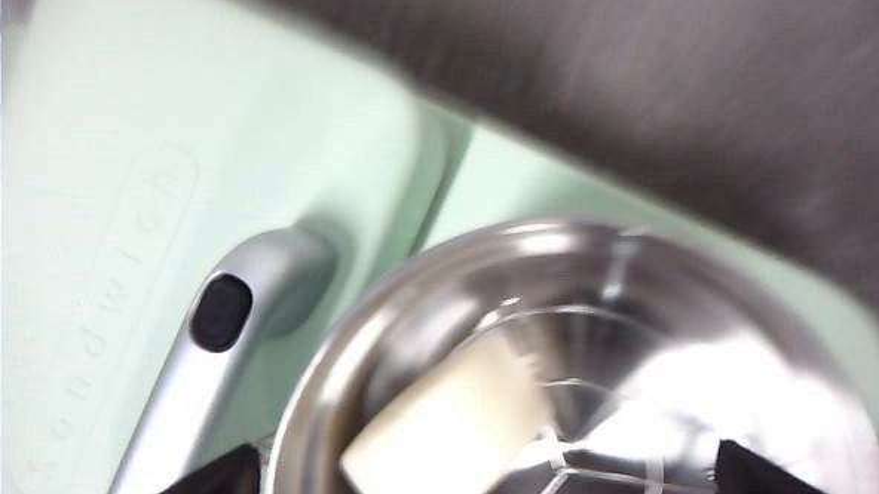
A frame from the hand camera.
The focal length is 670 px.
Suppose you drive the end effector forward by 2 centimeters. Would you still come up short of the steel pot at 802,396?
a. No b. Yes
b.
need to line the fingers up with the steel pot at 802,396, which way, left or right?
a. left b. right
b.
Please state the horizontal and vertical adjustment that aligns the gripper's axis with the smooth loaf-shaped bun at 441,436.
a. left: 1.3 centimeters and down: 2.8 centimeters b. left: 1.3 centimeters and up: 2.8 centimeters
a.
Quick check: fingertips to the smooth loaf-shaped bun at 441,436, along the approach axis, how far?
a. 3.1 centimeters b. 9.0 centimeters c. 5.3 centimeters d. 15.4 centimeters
c.
